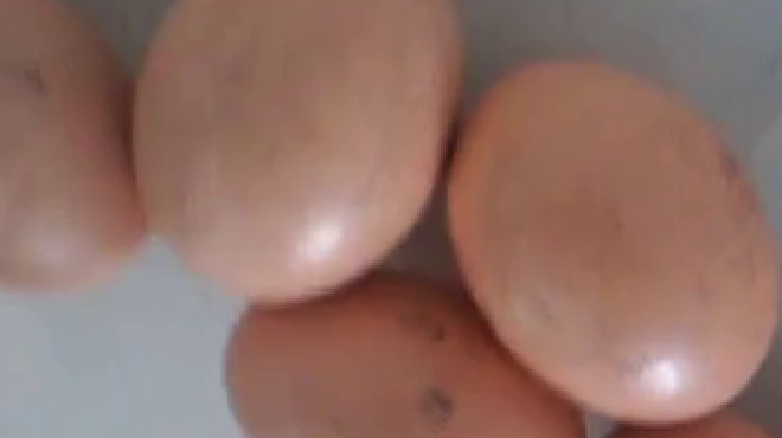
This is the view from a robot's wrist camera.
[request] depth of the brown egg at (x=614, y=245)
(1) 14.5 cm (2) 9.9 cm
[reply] 1
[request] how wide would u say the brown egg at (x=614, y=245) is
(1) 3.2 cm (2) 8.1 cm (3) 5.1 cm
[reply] 3
